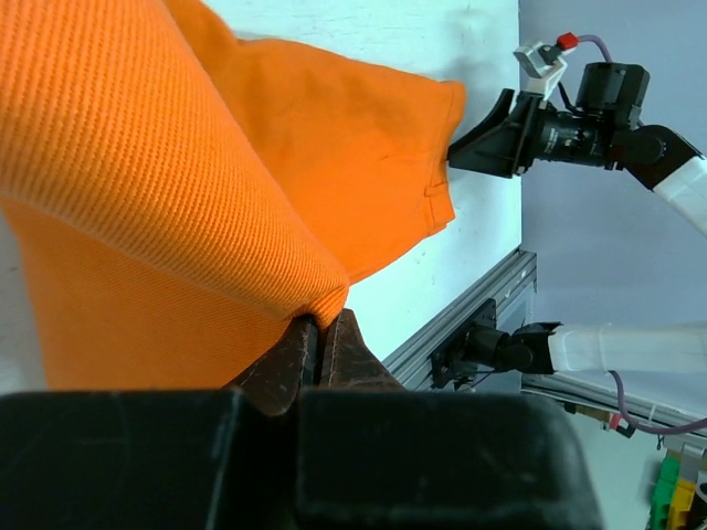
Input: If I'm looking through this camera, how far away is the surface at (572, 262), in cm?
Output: It's about 84.9 centimeters away.
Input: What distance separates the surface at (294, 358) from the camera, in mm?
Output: It's roughly 96 millimeters from the lens.
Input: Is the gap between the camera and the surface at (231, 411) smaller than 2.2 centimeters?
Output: No
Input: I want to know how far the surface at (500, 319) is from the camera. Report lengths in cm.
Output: The camera is 83.3 centimeters from the surface at (500, 319).
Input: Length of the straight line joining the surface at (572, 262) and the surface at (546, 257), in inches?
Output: Close to 2.0 inches.
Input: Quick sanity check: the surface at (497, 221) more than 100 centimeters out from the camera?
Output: No
